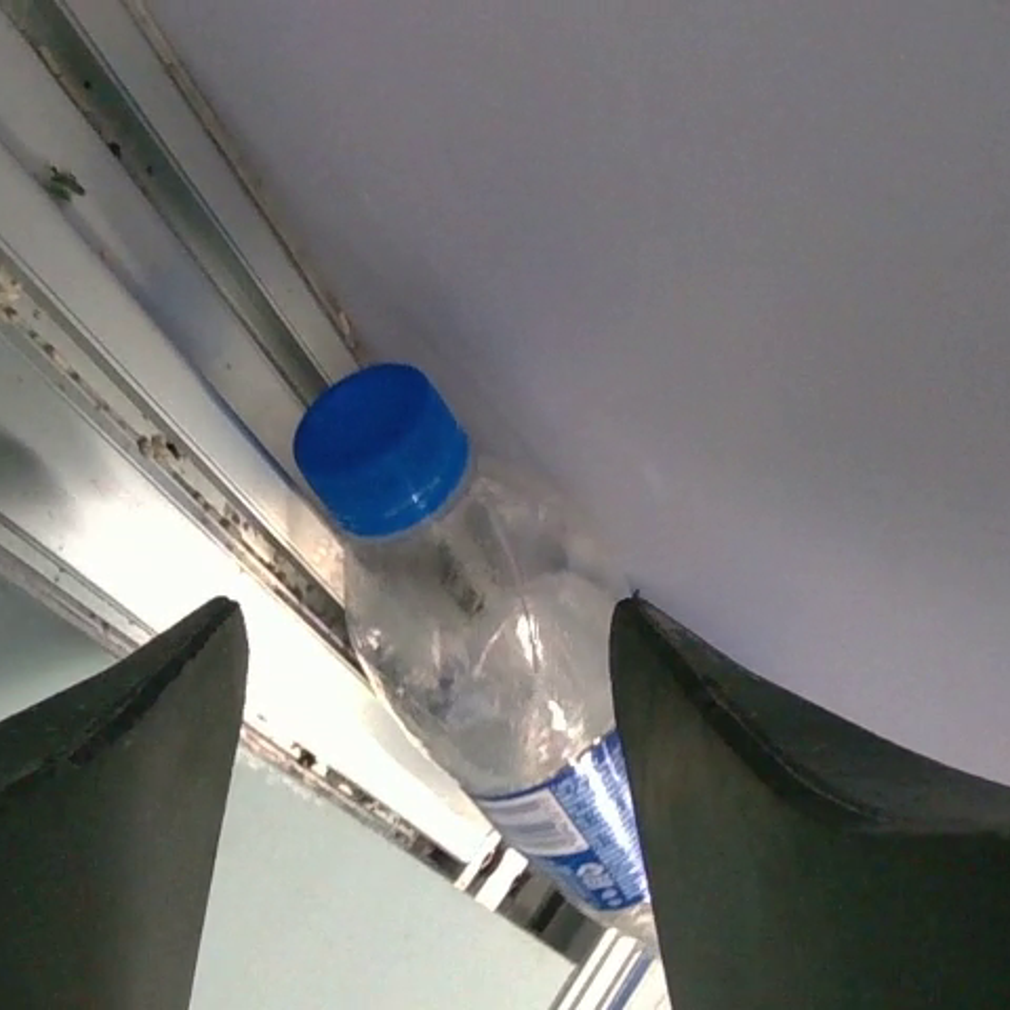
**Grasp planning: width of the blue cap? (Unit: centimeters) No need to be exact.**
The width of the blue cap is 3 cm.

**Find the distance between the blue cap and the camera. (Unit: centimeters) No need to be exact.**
The depth of the blue cap is 16 cm.

